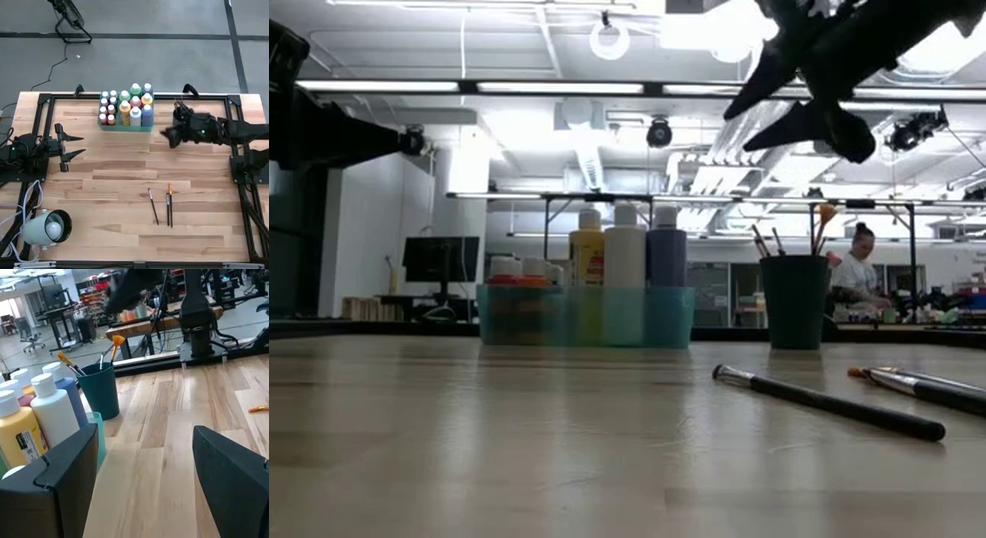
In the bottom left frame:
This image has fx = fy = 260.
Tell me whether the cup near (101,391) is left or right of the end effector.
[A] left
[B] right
A

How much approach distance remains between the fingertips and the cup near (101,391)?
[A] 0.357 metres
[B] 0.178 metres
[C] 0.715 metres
A

